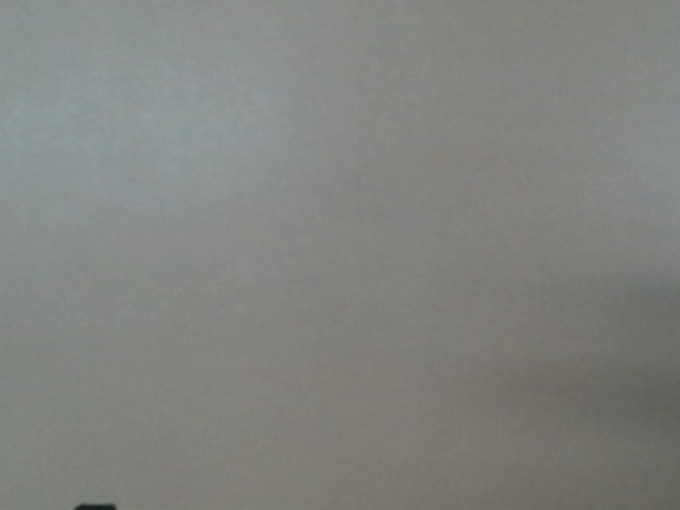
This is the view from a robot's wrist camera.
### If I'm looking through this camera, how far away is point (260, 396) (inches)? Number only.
24.9

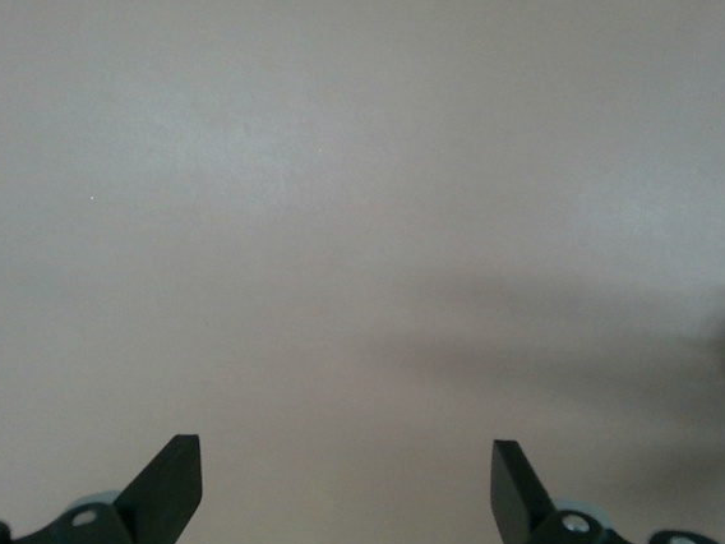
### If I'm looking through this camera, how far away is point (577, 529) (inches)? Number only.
4.0

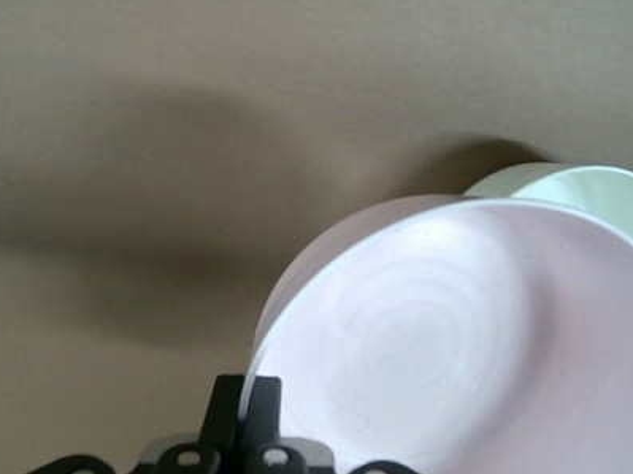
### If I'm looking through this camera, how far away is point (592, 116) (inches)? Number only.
11.4

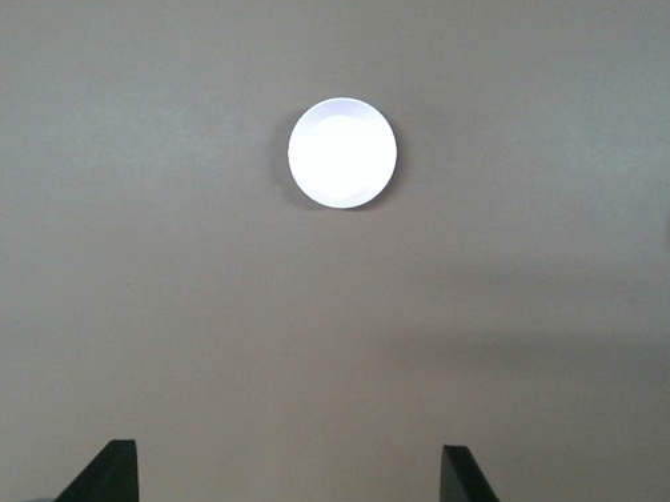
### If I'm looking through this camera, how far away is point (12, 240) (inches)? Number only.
25.2

